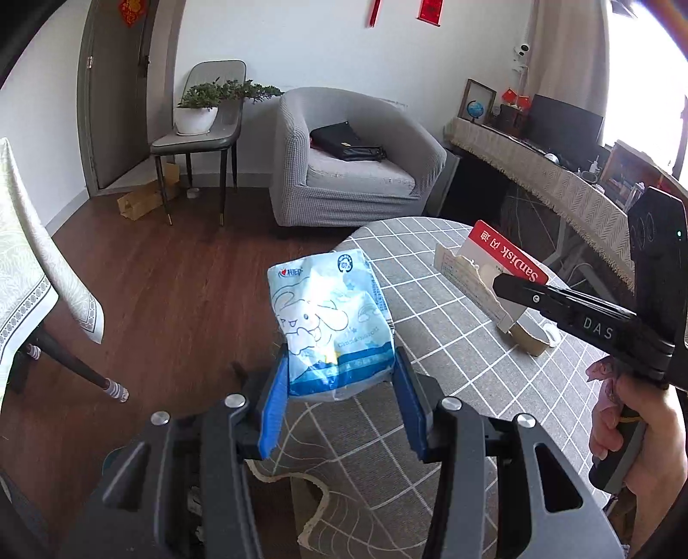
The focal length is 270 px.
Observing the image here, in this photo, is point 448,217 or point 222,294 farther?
point 448,217

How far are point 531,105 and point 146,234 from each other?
2437 millimetres

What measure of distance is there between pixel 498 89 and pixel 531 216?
91.8cm

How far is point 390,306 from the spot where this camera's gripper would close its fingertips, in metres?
0.125

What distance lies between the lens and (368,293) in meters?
0.133

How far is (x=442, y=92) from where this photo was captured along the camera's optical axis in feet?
4.066

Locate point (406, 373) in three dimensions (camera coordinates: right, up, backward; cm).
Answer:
(2.5, -3.4, -9.6)

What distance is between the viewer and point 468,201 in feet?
4.910

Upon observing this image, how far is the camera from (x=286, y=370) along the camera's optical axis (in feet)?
0.336

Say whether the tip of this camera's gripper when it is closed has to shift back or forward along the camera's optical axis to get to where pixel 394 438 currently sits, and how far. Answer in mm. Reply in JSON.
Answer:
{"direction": "forward", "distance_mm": 23}

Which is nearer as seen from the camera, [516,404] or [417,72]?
[516,404]

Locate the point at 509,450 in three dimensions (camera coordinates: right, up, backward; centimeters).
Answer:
(5.2, -5.2, -5.8)

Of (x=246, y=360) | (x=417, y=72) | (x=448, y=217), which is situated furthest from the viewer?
(x=448, y=217)

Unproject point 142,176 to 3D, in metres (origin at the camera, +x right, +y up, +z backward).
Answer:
(-1.604, 0.876, -1.543)

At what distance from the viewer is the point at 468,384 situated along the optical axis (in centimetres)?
19.4

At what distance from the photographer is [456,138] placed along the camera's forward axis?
4.490ft

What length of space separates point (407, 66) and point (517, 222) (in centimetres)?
119.8

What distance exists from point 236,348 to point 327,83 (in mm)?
1409

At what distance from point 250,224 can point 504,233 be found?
159.4 centimetres

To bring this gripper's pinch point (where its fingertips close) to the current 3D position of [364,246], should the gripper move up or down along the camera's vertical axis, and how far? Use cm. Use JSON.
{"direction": "up", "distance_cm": 8.0}

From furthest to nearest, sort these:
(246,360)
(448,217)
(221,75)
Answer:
1. (448,217)
2. (221,75)
3. (246,360)

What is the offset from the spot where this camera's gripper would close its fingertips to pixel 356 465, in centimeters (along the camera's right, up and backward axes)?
(0.9, -7.6, -0.5)

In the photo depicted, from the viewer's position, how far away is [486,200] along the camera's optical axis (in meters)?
1.492

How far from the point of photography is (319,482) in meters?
0.250

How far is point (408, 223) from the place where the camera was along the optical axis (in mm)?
378

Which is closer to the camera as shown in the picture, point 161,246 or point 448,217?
point 161,246

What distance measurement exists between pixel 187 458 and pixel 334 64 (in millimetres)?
1643
